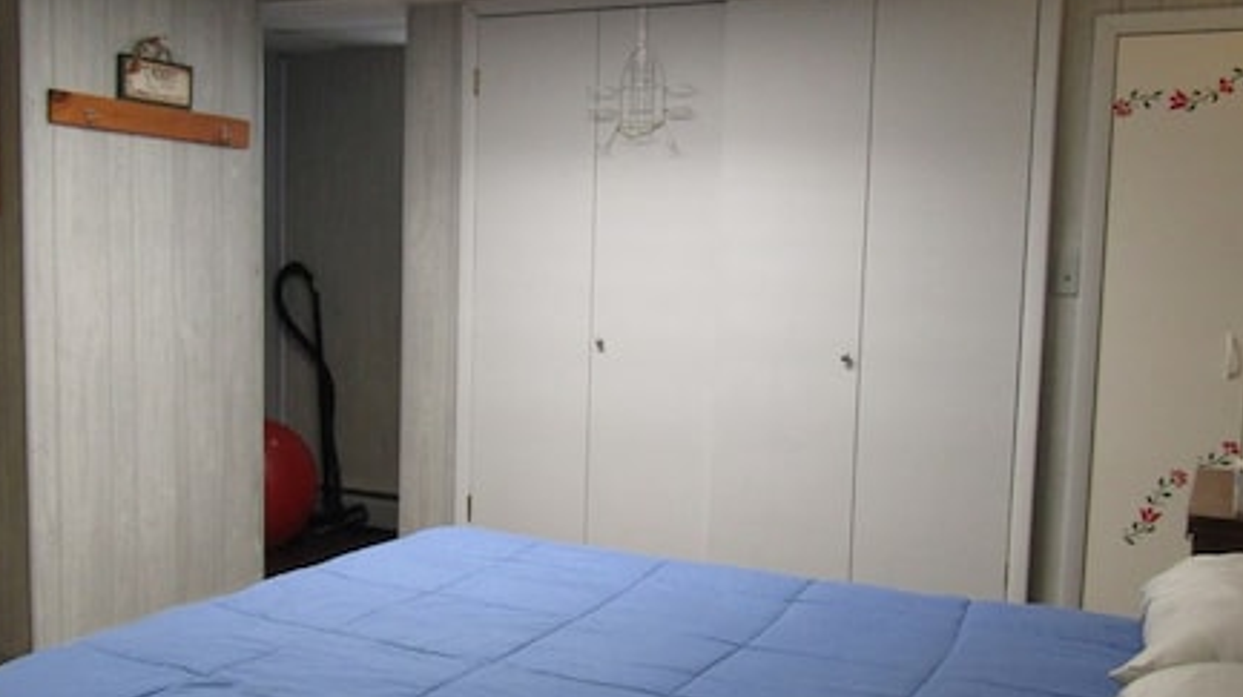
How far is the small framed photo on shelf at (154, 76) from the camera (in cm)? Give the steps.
Endpoints: (116, 75), (193, 87)
Real span ≈ 26.4 cm
Span in the image = sqrt((193 - 116)^2 + (87 - 75)^2) = 78 px
Focal length ≈ 1310 px
Distance from the camera = focal length * real span / span in the image = 1310 * 26.4 / 78 = 443.4 cm
